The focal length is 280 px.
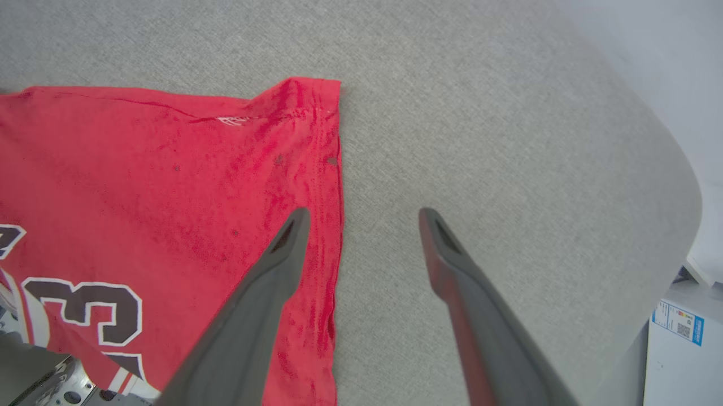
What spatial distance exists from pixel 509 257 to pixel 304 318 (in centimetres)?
17.8

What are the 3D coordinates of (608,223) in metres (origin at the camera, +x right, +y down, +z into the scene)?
(0.232, 0.022, 0.251)

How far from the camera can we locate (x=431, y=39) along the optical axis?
213mm

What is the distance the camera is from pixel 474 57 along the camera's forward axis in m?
0.22

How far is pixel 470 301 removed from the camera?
71 mm

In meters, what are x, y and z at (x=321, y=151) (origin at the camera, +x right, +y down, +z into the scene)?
(-0.027, -0.035, 0.200)

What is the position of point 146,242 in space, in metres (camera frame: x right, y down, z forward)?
(-0.152, 0.030, 0.193)

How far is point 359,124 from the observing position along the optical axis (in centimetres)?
20.7

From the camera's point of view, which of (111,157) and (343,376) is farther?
(343,376)

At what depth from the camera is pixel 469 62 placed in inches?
8.63

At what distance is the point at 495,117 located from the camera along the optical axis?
0.737 ft

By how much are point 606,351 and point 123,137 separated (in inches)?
18.34

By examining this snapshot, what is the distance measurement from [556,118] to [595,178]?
0.223ft

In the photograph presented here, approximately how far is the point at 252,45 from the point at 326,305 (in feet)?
0.65

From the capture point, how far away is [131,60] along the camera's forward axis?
18.5 centimetres

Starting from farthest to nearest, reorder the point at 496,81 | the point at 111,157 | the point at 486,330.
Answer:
the point at 496,81, the point at 111,157, the point at 486,330

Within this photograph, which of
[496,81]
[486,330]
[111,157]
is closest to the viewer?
[486,330]

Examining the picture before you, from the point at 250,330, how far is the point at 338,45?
199mm

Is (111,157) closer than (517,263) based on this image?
Yes

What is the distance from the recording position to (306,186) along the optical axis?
202 mm

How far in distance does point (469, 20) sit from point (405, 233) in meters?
0.18

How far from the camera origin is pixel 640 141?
0.840ft

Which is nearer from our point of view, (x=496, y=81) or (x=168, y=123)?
(x=168, y=123)
